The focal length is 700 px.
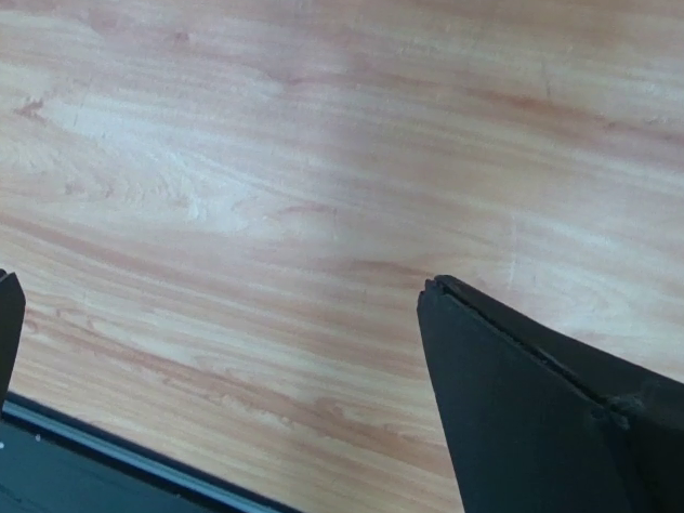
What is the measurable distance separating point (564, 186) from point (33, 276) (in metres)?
0.315

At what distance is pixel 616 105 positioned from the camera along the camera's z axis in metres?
0.314

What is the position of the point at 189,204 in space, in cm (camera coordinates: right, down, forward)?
(-8.5, -2.9, 38.1)

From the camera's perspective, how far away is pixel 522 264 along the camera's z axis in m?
0.347

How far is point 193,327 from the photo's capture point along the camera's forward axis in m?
0.407

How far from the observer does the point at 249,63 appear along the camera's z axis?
0.347 meters

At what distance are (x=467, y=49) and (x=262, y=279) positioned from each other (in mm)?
159

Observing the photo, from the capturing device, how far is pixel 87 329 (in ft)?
1.408

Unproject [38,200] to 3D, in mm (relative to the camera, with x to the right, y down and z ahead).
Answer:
(-188, -34, 408)

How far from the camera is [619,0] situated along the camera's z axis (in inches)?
11.84

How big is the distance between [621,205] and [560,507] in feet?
0.842

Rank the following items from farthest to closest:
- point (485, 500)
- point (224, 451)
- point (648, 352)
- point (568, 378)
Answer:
point (224, 451) > point (648, 352) > point (485, 500) > point (568, 378)

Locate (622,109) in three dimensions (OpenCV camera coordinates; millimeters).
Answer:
(116, -63, 314)

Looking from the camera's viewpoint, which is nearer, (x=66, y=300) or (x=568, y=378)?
(x=568, y=378)

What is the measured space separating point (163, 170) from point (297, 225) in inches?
3.22

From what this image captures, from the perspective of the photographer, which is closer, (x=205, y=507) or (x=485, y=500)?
(x=485, y=500)

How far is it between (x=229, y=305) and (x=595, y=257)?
0.614 feet

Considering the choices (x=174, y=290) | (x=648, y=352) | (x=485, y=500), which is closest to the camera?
(x=485, y=500)

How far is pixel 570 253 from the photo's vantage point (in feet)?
1.113

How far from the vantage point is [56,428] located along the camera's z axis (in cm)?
46.3

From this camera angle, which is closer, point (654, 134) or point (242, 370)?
point (654, 134)

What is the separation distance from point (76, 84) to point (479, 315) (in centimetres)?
32.7

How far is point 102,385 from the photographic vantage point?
0.440m
